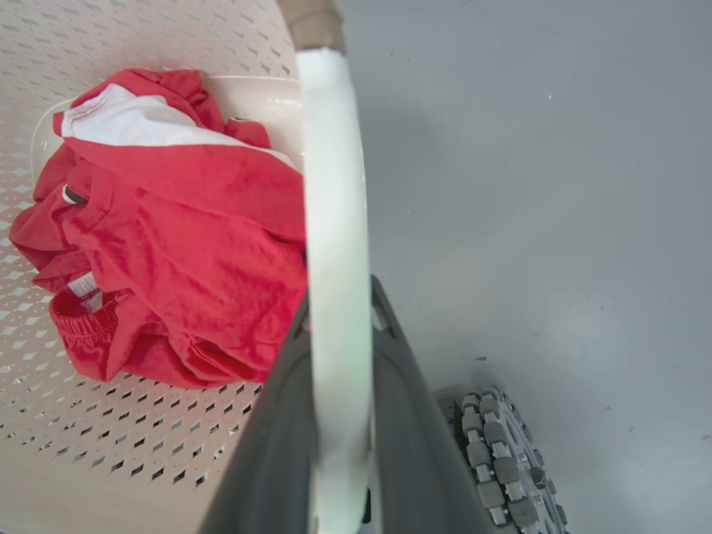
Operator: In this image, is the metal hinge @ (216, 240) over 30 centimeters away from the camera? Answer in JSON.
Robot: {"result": null}
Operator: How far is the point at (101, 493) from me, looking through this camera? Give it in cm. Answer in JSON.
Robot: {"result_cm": 18.2}
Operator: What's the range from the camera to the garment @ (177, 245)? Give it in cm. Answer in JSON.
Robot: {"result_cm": 20.9}
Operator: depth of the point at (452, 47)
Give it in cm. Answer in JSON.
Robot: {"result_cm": 23.7}
